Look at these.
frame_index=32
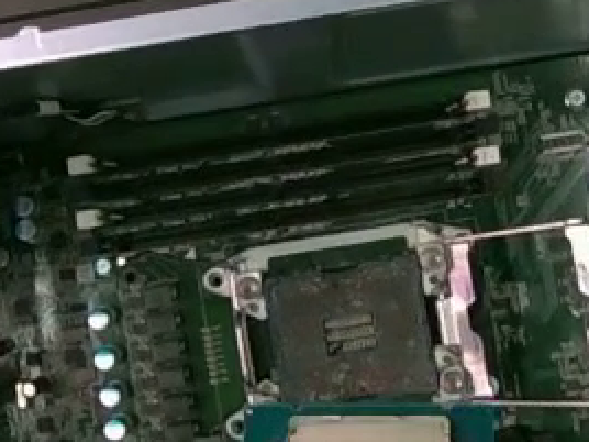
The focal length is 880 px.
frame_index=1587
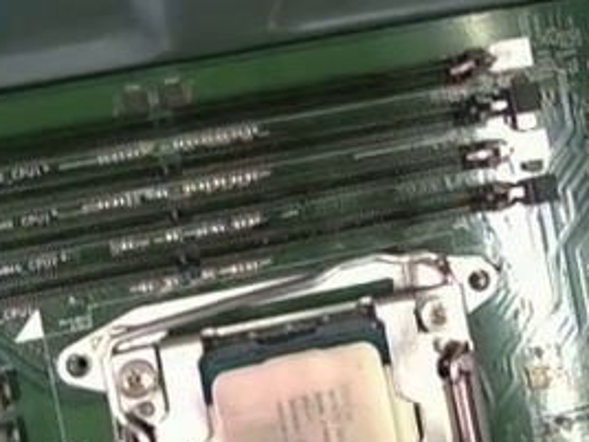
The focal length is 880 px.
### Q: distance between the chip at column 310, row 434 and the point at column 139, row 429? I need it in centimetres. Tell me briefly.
3.8 centimetres or so.

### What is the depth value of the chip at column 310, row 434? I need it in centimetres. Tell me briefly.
Looks like 19.5 centimetres.

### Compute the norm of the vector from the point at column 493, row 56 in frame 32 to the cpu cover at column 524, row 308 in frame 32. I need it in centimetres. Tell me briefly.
Roughly 9.5 centimetres.

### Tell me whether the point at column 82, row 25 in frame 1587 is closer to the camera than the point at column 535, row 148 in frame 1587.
yes

